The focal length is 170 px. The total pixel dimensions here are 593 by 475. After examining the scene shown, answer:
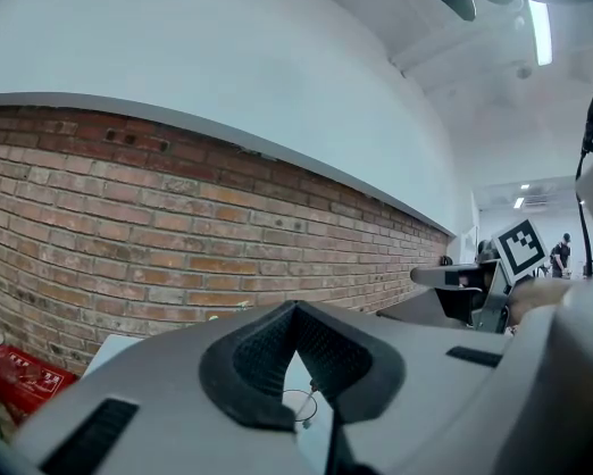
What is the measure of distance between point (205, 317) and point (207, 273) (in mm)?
154

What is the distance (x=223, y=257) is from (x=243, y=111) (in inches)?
17.87

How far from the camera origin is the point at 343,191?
2.625ft

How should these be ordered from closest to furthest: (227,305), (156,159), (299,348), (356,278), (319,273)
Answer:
(299,348)
(156,159)
(227,305)
(319,273)
(356,278)

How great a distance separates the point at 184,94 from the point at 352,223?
843 mm

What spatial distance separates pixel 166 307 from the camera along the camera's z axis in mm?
445

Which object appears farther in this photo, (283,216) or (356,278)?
(356,278)

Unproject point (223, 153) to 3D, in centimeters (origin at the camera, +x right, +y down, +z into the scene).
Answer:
(-24.8, -27.9, 50.7)

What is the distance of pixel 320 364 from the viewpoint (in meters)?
0.086

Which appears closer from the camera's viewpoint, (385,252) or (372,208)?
(372,208)

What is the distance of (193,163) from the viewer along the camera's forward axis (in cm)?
46.2

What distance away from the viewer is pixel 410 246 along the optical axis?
1220mm

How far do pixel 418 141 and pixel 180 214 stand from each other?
1.592 meters

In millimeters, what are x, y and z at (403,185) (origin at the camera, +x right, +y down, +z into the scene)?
(626, -287, 877)

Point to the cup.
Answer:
(299, 403)

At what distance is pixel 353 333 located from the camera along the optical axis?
0.074 metres

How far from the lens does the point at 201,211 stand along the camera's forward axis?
1.610ft

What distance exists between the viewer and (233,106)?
382 millimetres
